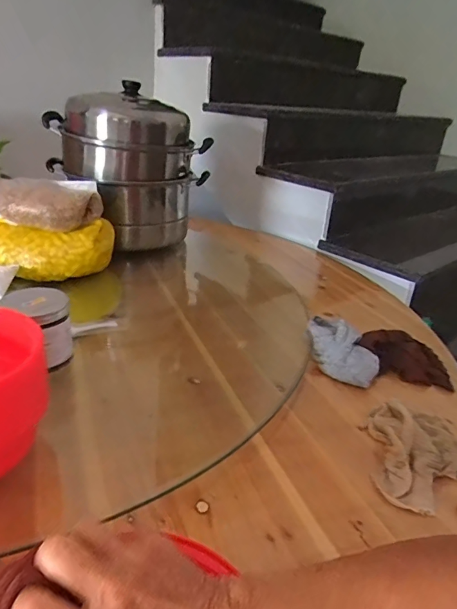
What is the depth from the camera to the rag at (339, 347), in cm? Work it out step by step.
Opposite edges: (308, 324), (375, 379)
Real size across the view ≈ 13.7 cm
Apparent size = √((375 − 308)² + (379 − 324)²) = 87 px
Focal length ≈ 430 px
Depth = focal length × real size / apparent size = 430 × 13.7 / 87 = 67.7 cm
